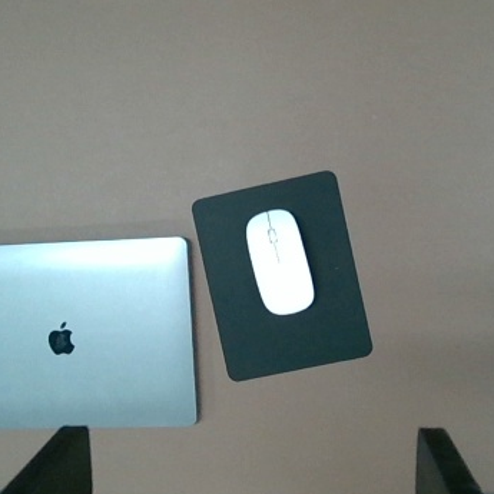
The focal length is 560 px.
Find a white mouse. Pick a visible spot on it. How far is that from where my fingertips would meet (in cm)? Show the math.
Where the fingertips would meet: pixel (253, 456), depth ≈ 16.4 cm
White mouse: pixel (272, 232), depth ≈ 60.0 cm
Ahead = object depth − fingertip depth = 60.0 − 16.4 = 43.6 cm
Right of the fingertips ≈ -0.6 cm
Down from the fingertips ≈ -7.7 cm
Total distance = √(ahead² + right² + down²) = √(43.6² + (-0.6)² + (-7.7)²) = 44.3 cm
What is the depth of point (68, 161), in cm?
63.2
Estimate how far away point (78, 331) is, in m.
0.631
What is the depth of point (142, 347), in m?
0.626
